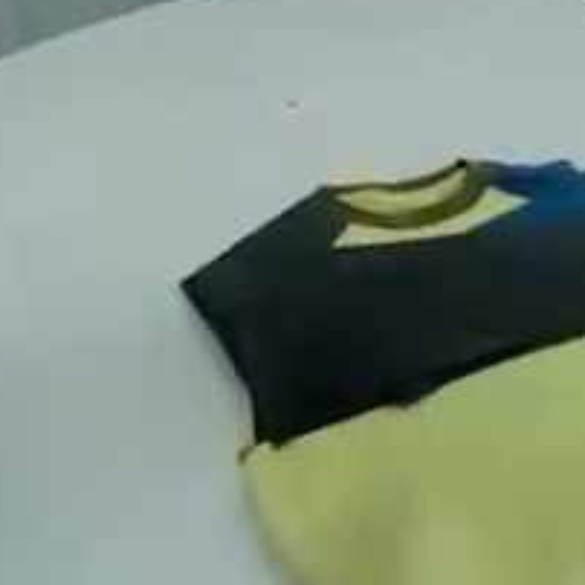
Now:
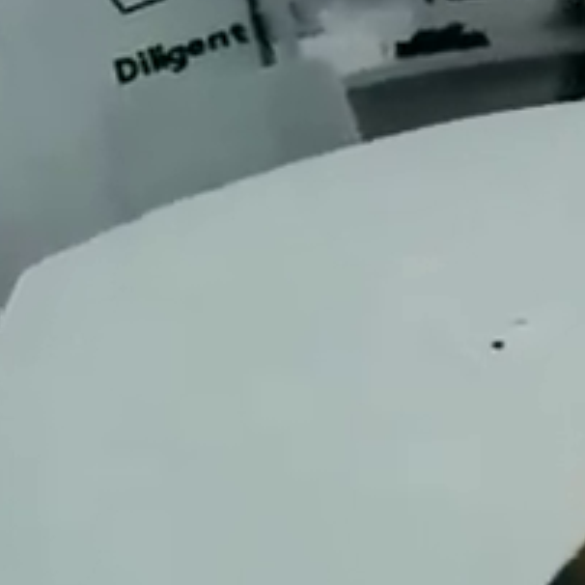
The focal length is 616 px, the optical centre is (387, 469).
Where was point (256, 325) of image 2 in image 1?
[127, 99]
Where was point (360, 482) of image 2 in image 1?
[183, 170]
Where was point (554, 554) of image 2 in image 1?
[298, 197]
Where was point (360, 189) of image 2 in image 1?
[224, 17]
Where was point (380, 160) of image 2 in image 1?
out of view
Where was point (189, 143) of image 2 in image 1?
out of view
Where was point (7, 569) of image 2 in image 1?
out of view
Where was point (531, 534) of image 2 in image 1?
[286, 188]
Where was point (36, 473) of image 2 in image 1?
out of view
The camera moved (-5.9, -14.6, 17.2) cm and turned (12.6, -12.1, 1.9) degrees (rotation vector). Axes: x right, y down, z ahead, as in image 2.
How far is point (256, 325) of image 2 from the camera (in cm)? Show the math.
In image 1: (127, 99)
Lens distortion: too large to triangulate
Depth ≈ 49.8 cm
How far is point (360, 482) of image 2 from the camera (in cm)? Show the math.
In image 1: (183, 170)
Lens distortion: too large to triangulate
Depth ≈ 35.2 cm
